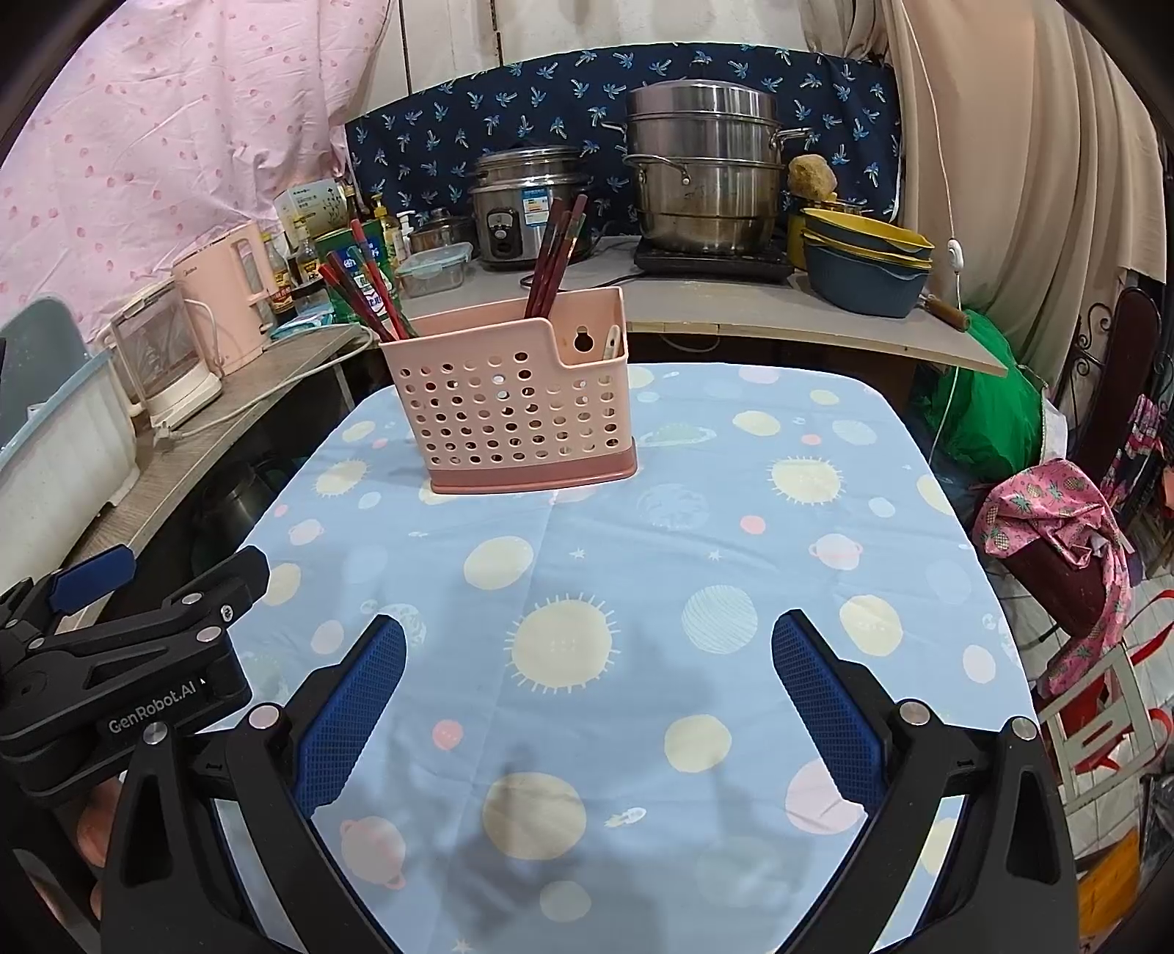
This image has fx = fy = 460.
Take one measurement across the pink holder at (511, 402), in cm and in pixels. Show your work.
Actual size ≈ 15.9 cm
Edges: (499, 302), (524, 490)
Apparent size = √((524 - 499)² + (490 - 302)²) = 190 px
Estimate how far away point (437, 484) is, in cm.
39.4
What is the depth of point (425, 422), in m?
0.350
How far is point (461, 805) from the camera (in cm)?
19.4
